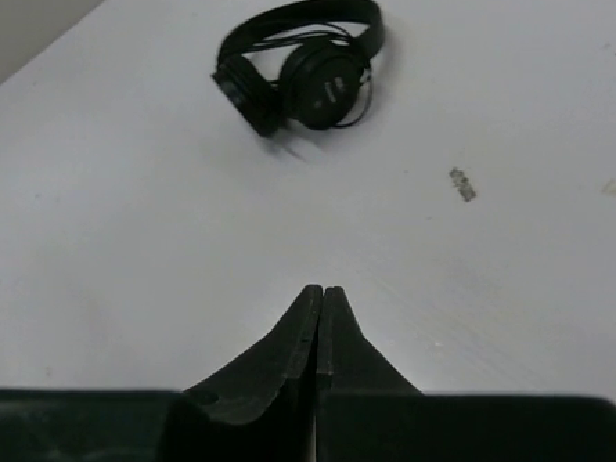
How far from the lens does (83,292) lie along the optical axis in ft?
1.477

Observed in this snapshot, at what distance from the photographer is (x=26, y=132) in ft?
1.957

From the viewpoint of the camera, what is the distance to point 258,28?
1.735 feet

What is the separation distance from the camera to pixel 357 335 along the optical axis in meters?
0.106

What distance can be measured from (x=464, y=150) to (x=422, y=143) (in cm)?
3.3

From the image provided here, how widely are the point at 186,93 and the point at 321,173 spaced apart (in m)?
0.193

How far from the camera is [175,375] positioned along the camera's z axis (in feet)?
1.253

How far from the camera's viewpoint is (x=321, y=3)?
0.518 meters

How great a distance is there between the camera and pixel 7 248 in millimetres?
508

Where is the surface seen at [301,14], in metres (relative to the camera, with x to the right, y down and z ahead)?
(-0.006, -0.211, 0.529)

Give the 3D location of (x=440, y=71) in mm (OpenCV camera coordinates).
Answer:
(112, -135, 451)

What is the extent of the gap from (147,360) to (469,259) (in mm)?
238

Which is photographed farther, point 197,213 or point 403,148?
point 197,213

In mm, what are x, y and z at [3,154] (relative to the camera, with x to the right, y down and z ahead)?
(-319, -81, 588)

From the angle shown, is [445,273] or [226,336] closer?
[445,273]

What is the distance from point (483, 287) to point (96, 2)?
23.94 inches

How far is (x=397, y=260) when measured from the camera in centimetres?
37.1

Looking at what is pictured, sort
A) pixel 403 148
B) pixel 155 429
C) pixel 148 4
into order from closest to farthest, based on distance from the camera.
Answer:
pixel 155 429, pixel 403 148, pixel 148 4

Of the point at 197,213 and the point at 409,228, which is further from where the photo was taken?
the point at 197,213

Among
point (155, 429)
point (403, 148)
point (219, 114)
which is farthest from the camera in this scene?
point (219, 114)

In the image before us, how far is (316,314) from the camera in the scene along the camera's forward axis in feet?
0.392

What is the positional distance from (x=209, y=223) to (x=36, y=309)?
0.524ft

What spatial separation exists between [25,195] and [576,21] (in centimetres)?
52.4
